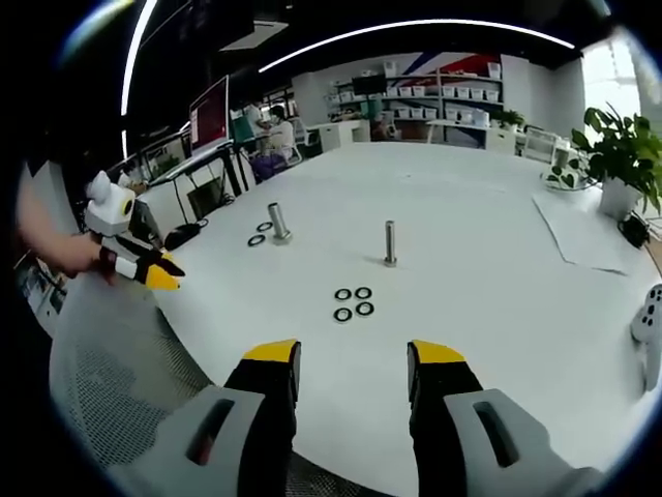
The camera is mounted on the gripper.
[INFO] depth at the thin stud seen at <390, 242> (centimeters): 25.8
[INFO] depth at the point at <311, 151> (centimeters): 367.2
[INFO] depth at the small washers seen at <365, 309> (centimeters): 22.6
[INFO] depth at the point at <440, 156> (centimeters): 70.5
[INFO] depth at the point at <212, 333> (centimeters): 21.6
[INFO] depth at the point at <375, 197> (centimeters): 45.8
